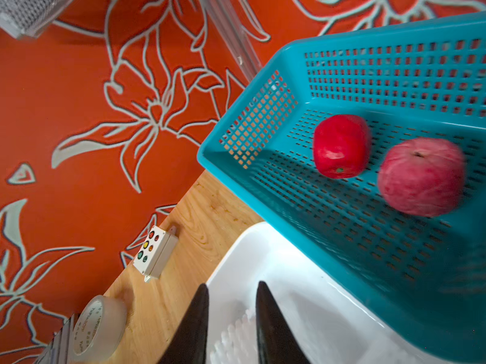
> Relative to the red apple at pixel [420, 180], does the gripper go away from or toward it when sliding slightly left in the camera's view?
away from
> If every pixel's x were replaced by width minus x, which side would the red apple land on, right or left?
left
